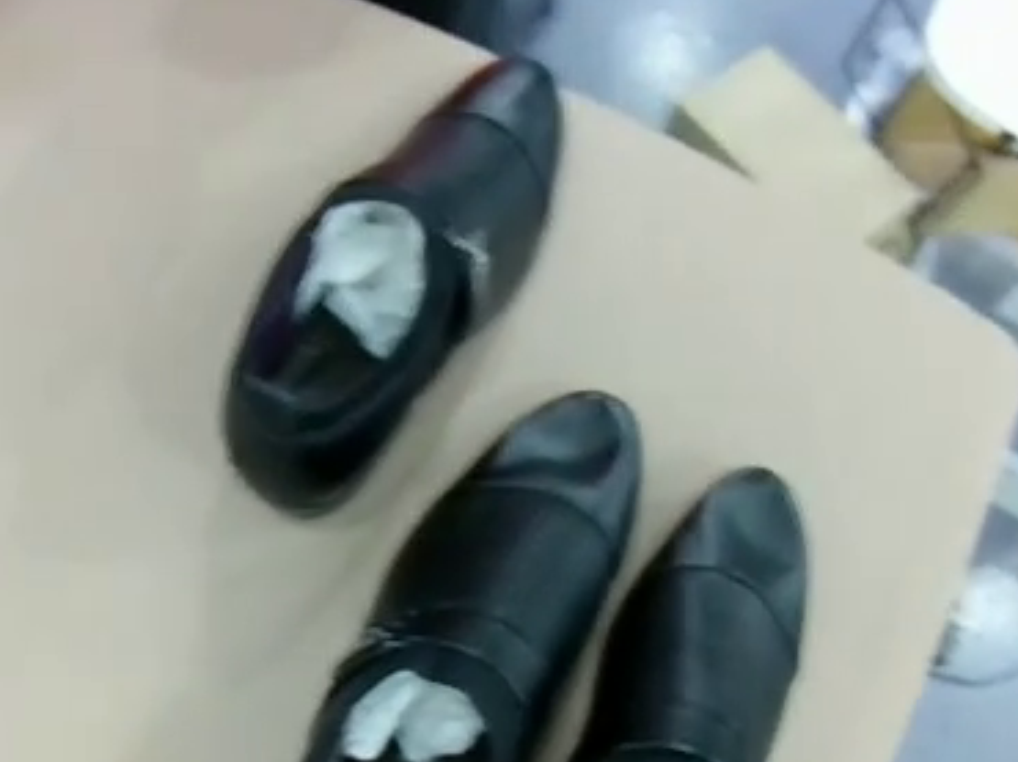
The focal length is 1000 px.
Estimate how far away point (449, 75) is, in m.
0.529
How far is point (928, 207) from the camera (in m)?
1.334
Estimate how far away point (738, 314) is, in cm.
50.2
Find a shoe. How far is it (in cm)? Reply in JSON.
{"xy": [438, 708], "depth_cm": 36.0}
